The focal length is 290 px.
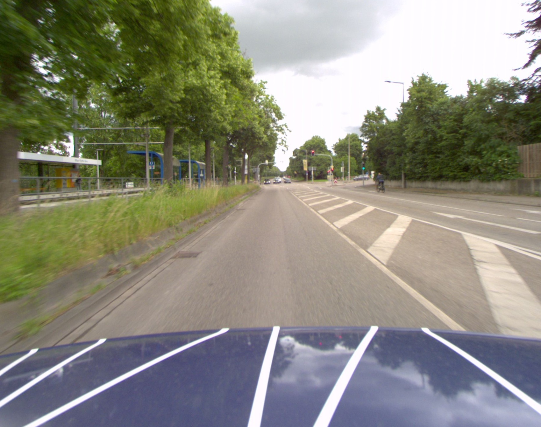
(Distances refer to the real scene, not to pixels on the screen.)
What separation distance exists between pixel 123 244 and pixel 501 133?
20761mm

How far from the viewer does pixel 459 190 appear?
21074mm

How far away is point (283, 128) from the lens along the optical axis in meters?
34.9

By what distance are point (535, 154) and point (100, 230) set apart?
19890 millimetres

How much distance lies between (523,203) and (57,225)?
17.3 metres

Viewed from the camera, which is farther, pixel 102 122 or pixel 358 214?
pixel 102 122

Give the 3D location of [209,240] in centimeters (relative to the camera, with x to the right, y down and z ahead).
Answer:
(-175, 74, 849)

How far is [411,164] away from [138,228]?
26.2 metres

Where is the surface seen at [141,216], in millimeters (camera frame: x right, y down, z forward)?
(-3111, 41, 7102)

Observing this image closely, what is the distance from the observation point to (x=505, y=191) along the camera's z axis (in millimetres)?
16814

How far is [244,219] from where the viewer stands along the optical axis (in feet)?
41.1

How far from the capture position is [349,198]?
851 inches

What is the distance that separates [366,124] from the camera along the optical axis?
3752cm

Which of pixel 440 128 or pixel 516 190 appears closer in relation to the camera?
pixel 516 190

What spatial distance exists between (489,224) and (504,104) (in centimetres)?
1162

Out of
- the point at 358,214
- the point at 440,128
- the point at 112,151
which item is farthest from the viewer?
the point at 112,151

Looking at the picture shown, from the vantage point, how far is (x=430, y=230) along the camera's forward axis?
8.58m

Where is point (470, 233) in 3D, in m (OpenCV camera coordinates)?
(5.67, 0.55, 8.21)

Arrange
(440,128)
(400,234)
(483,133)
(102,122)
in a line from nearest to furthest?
(400,234) → (483,133) → (440,128) → (102,122)

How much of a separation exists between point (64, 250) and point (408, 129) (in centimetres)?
2823

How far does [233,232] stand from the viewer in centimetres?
957

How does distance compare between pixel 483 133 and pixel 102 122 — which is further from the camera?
pixel 102 122

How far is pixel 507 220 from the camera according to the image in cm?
993
